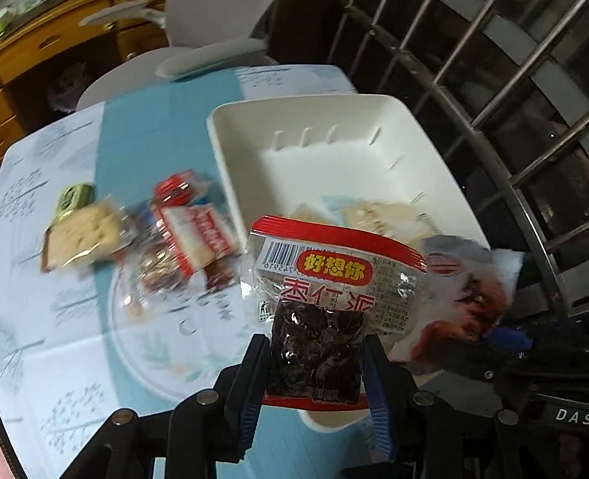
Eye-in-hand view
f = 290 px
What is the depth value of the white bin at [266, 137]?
35 centimeters

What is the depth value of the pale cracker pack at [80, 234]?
24 centimeters

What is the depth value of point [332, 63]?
73 centimeters

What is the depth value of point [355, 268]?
13 centimeters

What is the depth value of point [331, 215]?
34 centimeters

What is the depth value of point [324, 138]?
39 centimeters

